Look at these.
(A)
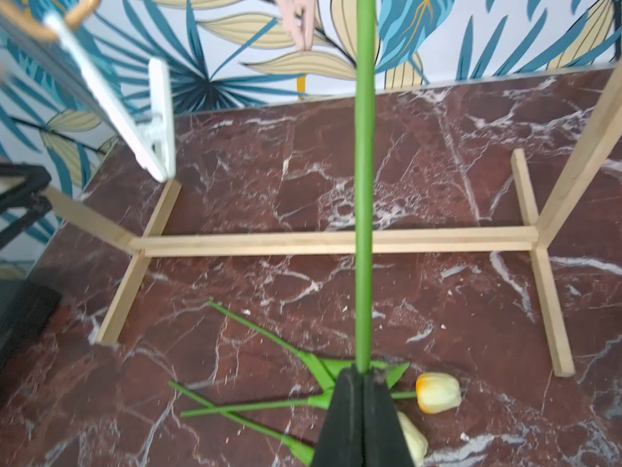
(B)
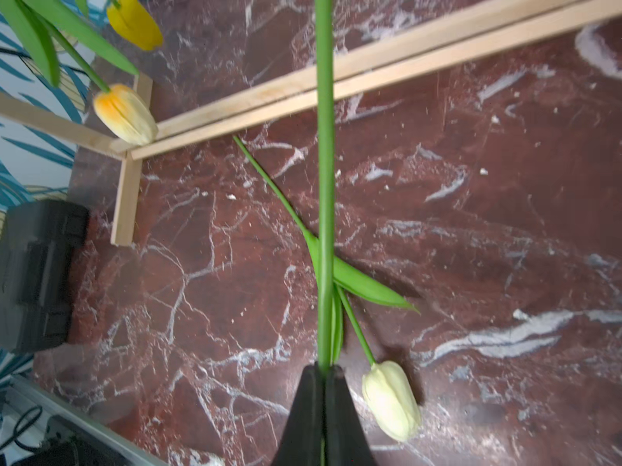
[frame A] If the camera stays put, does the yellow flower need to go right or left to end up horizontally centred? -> Left.
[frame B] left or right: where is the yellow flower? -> Left.
